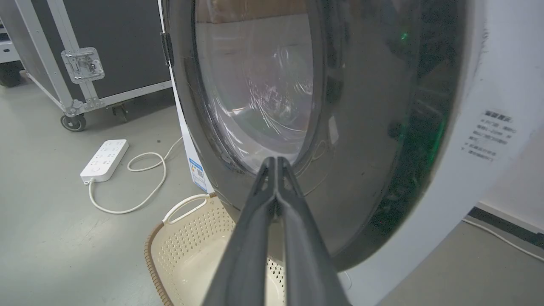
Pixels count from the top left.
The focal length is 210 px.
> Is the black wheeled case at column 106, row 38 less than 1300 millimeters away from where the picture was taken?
Yes.
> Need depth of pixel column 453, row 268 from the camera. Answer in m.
0.558 meters.
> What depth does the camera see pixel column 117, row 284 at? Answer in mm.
485 millimeters.
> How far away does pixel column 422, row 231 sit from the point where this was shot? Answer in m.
0.274 meters.
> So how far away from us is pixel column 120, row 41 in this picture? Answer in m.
0.889 meters.
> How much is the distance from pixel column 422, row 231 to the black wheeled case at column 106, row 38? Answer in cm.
120.9 centimeters.
